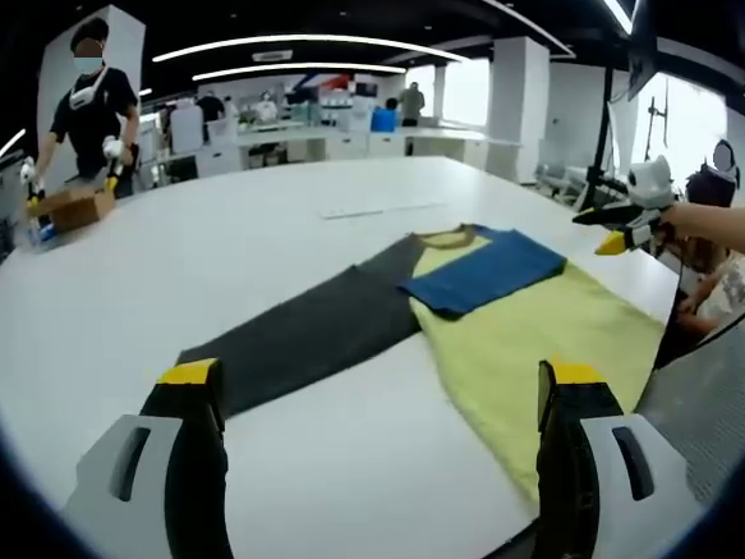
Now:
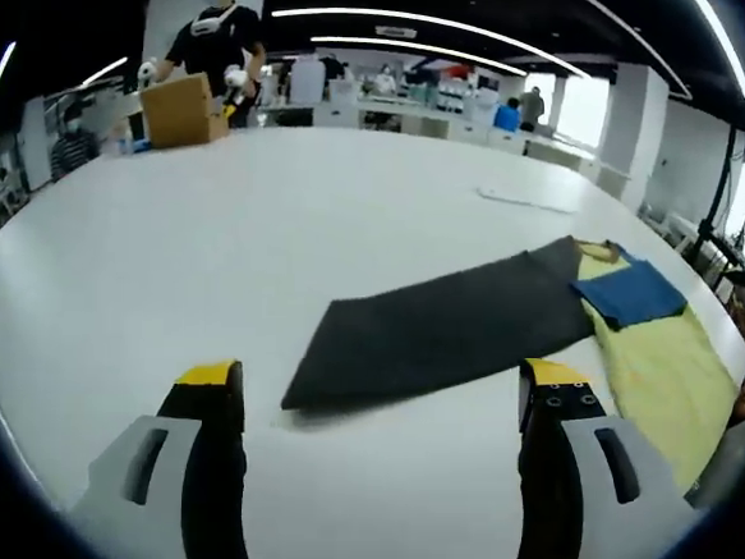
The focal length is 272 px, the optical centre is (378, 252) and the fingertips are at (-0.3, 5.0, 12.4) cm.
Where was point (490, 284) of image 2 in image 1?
[309, 309]
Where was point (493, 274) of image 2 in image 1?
[314, 298]
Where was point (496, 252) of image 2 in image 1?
[329, 271]
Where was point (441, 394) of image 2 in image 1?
[262, 414]
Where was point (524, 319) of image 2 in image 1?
[341, 334]
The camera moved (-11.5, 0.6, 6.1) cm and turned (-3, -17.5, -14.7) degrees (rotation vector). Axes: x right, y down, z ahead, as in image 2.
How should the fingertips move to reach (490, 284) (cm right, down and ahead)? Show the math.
Match in image 1: (309, 309)
Lens distortion: too large to triangulate
Estimated depth: about 27.1 cm
Right of the camera: about 11.8 cm
Down from the camera: about 3.4 cm
From the fingertips = (right, down, depth) - fingertips = (11.8, 3.4, 27.1) - (-0.3, 5.0, 12.4) = (12.1, -1.6, 14.7) cm
Between the fingers? no
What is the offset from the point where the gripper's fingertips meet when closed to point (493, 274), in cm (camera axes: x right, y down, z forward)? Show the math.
Match in image 1: (314, 298)
Lens distortion: too large to triangulate
Estimated depth: about 28.6 cm
Right of the camera: about 12.9 cm
Down from the camera: about 2.5 cm
From the fingertips = (right, down, depth) - fingertips = (12.9, 2.5, 28.6) - (-0.3, 5.0, 12.4) = (13.2, -2.5, 16.2) cm
Between the fingers? no
